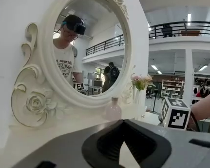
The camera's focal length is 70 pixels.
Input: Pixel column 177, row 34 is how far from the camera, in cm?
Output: 182.6 cm
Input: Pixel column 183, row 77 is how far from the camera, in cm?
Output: 351.6 cm
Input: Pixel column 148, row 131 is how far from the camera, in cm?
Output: 6.1 cm
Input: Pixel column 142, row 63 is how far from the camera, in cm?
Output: 69.3 cm
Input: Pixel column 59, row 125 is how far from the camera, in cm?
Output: 24.6 cm
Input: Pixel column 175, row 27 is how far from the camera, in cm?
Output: 175.7 cm
